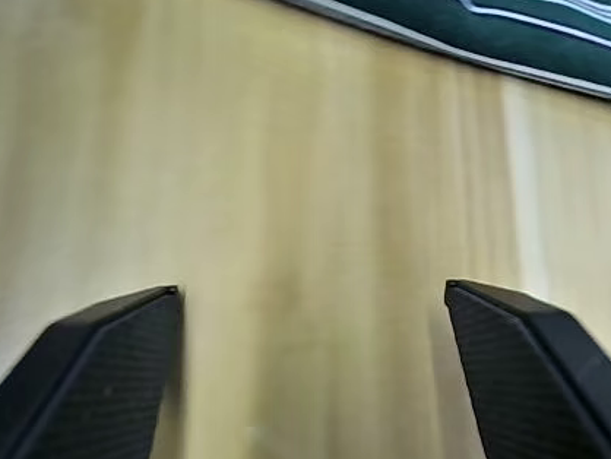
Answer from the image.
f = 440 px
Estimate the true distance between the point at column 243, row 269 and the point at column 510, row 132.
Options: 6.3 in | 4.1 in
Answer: 4.1 in
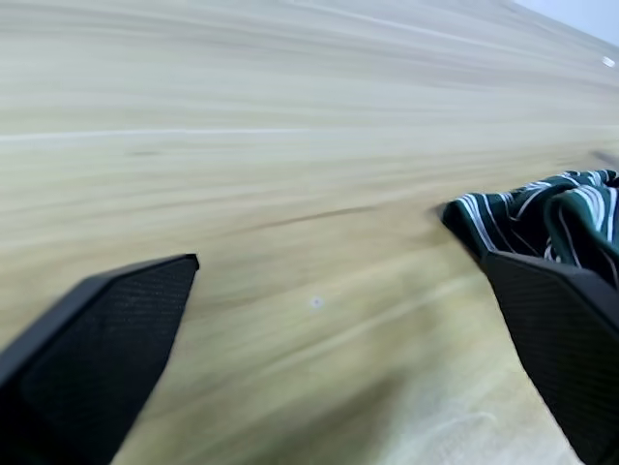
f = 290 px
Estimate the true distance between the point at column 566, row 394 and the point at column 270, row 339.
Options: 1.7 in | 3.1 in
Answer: 3.1 in
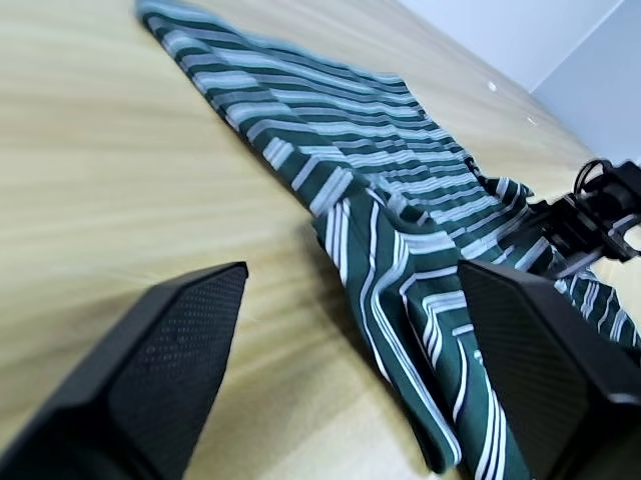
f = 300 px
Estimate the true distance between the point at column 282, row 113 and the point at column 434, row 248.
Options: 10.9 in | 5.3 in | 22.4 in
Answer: 5.3 in
